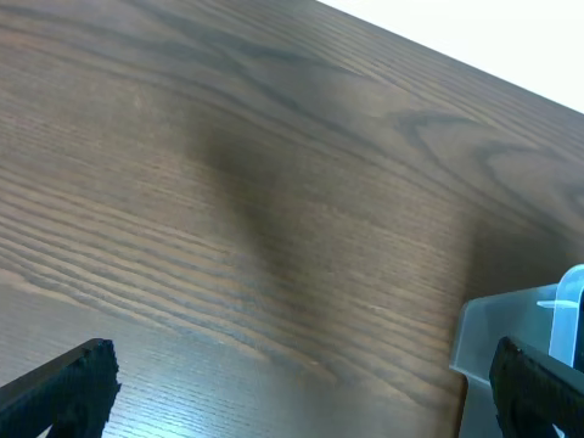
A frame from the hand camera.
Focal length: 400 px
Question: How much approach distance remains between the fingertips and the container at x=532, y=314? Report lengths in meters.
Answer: Approx. 0.140 m.

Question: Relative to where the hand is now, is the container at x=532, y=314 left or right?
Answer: Right.

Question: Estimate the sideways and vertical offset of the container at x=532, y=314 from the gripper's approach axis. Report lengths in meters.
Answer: 0.160 m to the right, then 0.102 m down.

